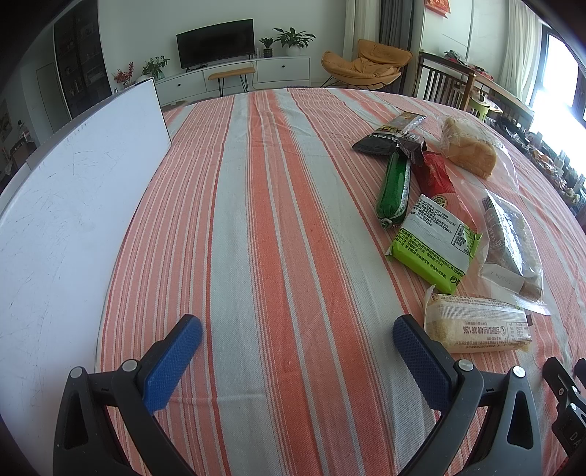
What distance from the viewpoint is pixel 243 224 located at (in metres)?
0.152

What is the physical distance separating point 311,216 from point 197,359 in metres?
0.116

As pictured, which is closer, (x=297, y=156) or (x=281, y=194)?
(x=281, y=194)

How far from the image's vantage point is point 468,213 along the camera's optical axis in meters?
0.127

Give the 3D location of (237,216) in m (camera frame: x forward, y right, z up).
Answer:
(0.156, -0.042, 0.025)

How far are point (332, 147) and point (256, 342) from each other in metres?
0.200

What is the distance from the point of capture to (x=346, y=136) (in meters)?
0.235

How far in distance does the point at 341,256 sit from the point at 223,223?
83mm

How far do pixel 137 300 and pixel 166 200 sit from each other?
9.6 cm

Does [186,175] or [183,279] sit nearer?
[183,279]

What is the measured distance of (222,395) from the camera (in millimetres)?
89

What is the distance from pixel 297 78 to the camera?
198.8 cm

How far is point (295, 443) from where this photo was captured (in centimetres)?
7.6

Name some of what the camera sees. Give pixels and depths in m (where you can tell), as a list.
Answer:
- lime-green packet (433, 241): 0.122 m
- bagged bread loaf (471, 154): 0.190 m
- red pack (437, 175): 0.154 m
- white board (62, 219)
- dark wrapper (381, 141): 0.203 m
- green stick pack (395, 187): 0.146 m

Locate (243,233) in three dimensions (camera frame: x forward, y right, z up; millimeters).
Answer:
(147, -35, 12)

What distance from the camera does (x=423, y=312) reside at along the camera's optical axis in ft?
0.371

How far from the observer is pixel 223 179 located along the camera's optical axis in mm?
185
